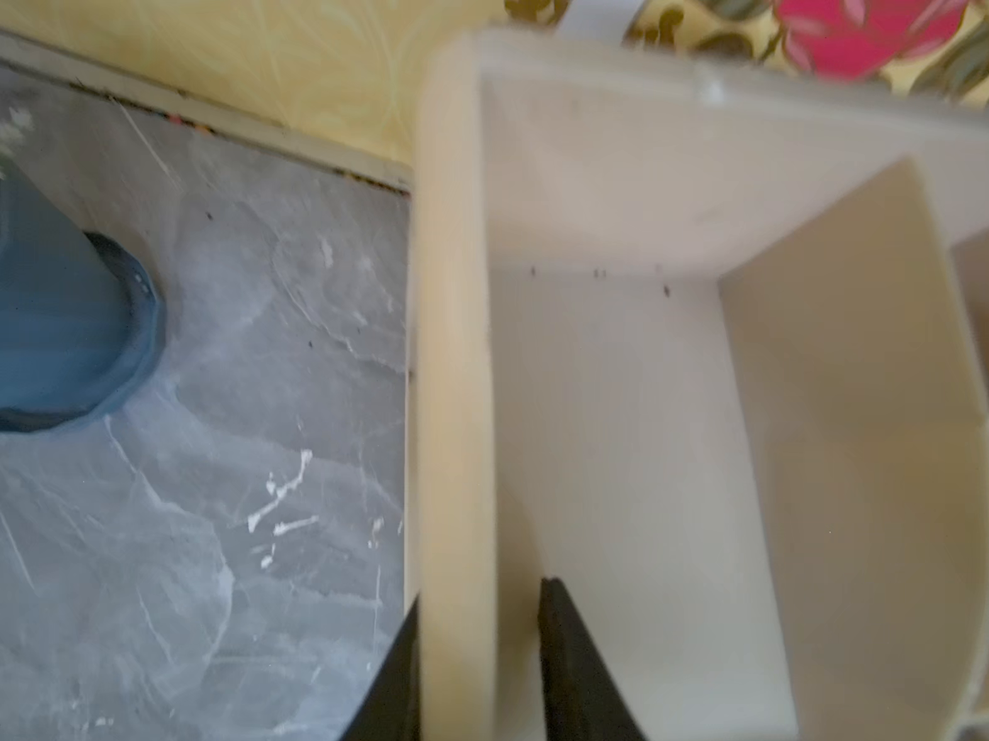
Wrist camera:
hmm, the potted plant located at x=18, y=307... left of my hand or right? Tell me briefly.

My answer: left.

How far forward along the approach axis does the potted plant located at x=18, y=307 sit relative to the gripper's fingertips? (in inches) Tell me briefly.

5.0 inches from the fingertips.

